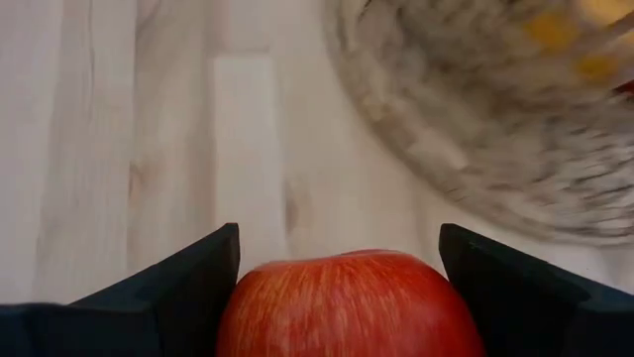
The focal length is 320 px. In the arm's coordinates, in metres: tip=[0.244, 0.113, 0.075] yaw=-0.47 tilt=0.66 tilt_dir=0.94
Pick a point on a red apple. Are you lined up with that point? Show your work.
Red apple: pixel (347, 302)
Spot straight below the gripper: (314, 254)
Offset right in the picture ≈ -0.007 m, ignoring height (the point only appears right of the landing spot because of the viewpoint)
Offset up in the picture ≈ -0.019 m
Picture right, in the arm's axes = (cos(yaw), sin(yaw)) = (cos(-0.47), sin(-0.47)) = (0.892, -0.453)
Picture up, in the arm's axes = (-sin(yaw), cos(yaw)) = (0.453, 0.892)
Move = offset right × picture right + offset up × picture up = -0.007 × (0.892, -0.453) + (-0.019) × (0.453, 0.892) = (-0.015, -0.014) m
Goal = tip + move = (0.244, 0.113) + (-0.015, -0.014) = (0.229, 0.099) m
Length of the move = √((-0.015)² + (-0.014)²) = 0.021 m
Lined up (within 0.02 m)? 0.021 ≥ 0.02, so no
